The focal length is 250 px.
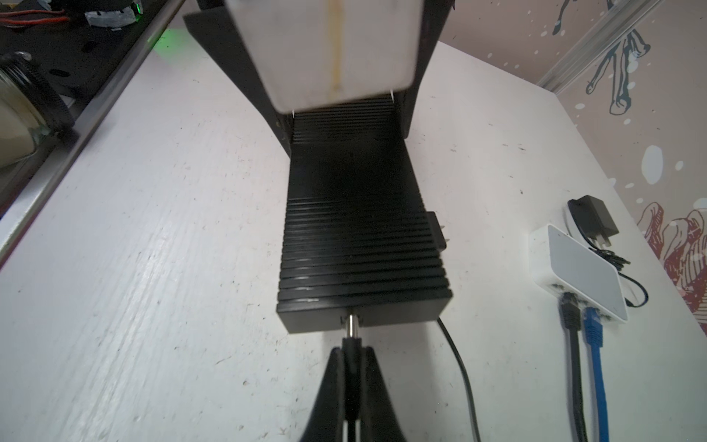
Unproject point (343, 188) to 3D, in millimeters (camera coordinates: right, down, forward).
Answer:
(-4, -13, 121)

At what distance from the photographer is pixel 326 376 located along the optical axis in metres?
0.077

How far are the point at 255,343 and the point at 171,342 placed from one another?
4.5 centimetres

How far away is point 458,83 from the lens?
1.391ft

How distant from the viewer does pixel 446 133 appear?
0.338m

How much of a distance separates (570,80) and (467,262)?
62.4 cm

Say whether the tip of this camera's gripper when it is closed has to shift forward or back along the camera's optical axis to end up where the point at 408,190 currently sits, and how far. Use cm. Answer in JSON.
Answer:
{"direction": "forward", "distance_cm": 2.6}

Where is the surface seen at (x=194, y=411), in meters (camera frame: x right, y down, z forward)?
(-0.084, 0.097, 0.132)

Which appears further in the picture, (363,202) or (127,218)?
(127,218)

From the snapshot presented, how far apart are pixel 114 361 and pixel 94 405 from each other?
18mm

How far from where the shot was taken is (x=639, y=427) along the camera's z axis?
8.91 inches

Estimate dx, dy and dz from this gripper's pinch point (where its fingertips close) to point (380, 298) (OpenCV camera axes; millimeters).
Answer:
(12, -22, -3)

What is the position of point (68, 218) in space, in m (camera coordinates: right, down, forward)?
(-0.174, 0.001, 0.152)

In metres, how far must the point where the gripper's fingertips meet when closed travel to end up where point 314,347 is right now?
0.081

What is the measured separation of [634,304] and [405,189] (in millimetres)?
376

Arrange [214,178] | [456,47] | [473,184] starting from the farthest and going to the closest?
[456,47] > [473,184] > [214,178]

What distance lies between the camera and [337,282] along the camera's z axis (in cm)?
9.4

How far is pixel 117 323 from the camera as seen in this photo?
0.451ft

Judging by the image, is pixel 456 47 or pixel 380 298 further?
pixel 456 47

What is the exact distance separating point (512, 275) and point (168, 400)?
0.296 metres

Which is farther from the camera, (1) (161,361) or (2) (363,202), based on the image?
(1) (161,361)

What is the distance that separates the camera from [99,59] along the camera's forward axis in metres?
0.199

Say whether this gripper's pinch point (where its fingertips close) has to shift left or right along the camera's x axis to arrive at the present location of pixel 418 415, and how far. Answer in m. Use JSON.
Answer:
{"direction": "right", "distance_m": 0.046}

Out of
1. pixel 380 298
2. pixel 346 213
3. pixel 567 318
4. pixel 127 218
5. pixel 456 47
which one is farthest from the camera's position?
pixel 456 47

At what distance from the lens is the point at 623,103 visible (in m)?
0.489

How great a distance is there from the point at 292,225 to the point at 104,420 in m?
0.130

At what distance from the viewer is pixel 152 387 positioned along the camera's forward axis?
131 mm
